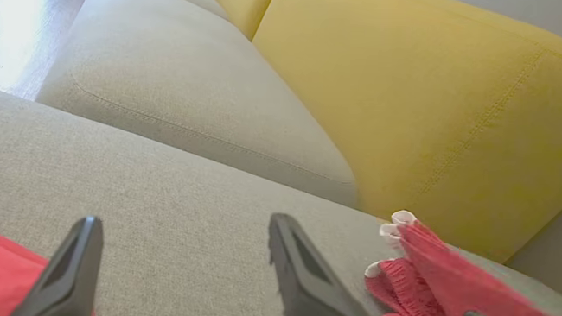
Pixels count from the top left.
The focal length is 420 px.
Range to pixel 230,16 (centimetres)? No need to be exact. 197 centimeters.
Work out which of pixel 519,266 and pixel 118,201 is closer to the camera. Pixel 118,201.
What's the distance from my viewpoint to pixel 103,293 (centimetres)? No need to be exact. 22 centimeters.
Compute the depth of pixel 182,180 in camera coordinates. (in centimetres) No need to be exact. 39 centimeters.
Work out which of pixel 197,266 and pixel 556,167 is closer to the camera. Pixel 197,266.
